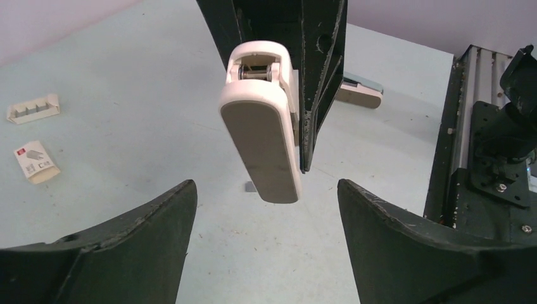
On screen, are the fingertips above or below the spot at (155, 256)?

Above

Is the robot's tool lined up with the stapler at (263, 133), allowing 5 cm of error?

Yes

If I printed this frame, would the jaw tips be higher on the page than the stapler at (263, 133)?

No

